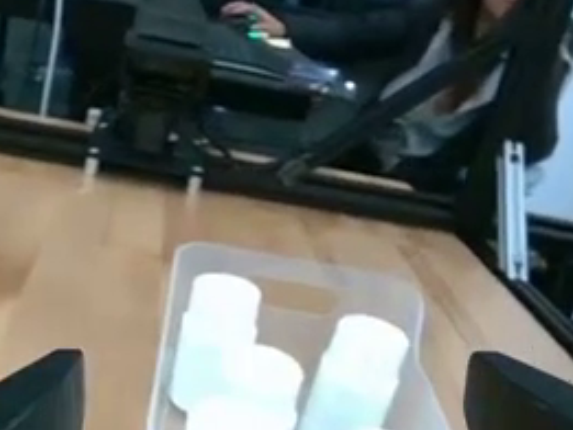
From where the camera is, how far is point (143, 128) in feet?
2.415

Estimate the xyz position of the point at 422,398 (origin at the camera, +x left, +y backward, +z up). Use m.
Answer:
(-0.067, -0.364, -0.092)

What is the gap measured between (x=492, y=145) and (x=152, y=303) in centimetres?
44.8

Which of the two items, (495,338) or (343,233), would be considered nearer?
(495,338)

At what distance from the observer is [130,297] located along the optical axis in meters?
0.494

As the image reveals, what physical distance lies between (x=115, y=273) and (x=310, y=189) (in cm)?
31.3

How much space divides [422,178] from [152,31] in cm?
37.8

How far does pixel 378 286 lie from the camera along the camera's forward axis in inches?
16.30

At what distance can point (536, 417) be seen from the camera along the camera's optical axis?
8.6cm

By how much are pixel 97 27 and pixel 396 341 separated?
851mm

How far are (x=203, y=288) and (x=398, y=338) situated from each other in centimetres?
10.3

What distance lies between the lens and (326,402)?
0.371 metres

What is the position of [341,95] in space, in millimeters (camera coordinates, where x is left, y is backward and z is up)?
(-80, -1136, 184)

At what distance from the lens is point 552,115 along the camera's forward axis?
796 mm

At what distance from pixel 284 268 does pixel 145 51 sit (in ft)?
1.176

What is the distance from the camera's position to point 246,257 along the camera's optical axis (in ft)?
1.326

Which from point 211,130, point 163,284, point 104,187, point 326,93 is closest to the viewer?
point 163,284

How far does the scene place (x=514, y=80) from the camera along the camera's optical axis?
761 mm

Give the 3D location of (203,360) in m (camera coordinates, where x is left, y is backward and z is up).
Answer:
(0.045, -0.372, -0.078)

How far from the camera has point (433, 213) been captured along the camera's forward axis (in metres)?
0.828

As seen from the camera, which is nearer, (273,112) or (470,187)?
(470,187)

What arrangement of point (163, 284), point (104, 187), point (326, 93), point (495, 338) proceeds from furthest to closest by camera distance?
1. point (326, 93)
2. point (104, 187)
3. point (495, 338)
4. point (163, 284)

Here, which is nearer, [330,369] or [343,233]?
[330,369]
